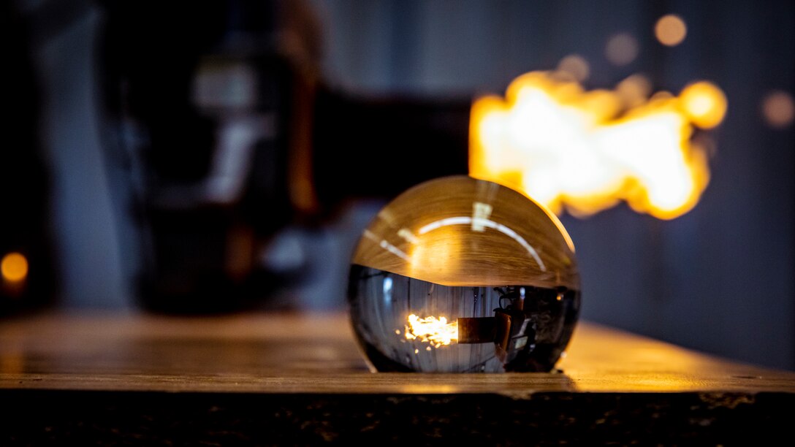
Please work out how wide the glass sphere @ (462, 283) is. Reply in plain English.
80 mm, roughly.
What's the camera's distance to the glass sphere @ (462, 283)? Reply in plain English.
The depth is 249 mm.
